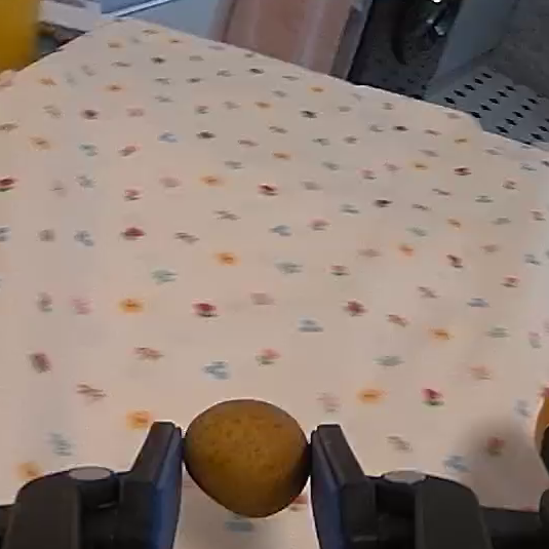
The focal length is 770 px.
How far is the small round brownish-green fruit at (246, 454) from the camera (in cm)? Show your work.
Real size: about 2.3 cm
Endpoints: (246, 399), (246, 515)
Size in the image = 515 - 399 = 116 px
Depth = focal length * real size / size in the image = 770 * 2.3 / 116 = 15.3 cm
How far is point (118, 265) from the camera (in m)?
0.273
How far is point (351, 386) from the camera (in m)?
0.253
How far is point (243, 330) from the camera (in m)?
0.262
